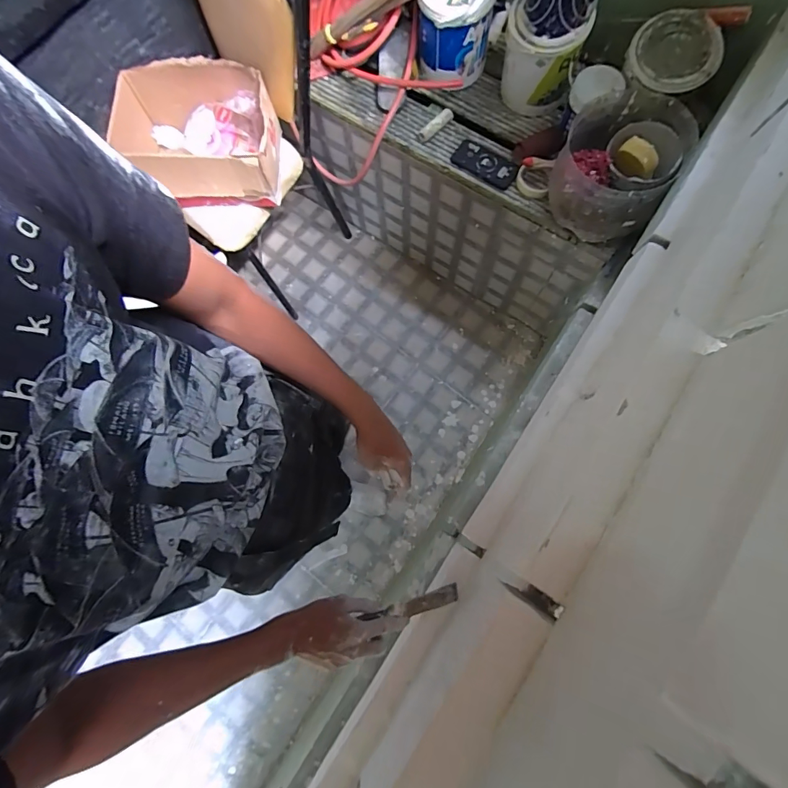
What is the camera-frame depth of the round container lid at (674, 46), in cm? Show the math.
Opposite edges: (625, 53), (724, 53)
Actual size parallel to the image plane ≈ 20.8 cm
Size in the image = 724 − 625 = 99 px
Focal length ≈ 420 px
Distance = focal length × actual size ÷ size in the image = 420 × 20.8 ÷ 99 = 88.2 cm
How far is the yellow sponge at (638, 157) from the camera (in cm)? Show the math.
Opposite edges: (612, 158), (658, 158)
Actual size parallel to the image plane ≈ 9.7 cm
Size in the image = 658 − 612 = 46 px
Distance = focal length × actual size ÷ size in the image = 420 × 9.7 ÷ 46 = 88.6 cm
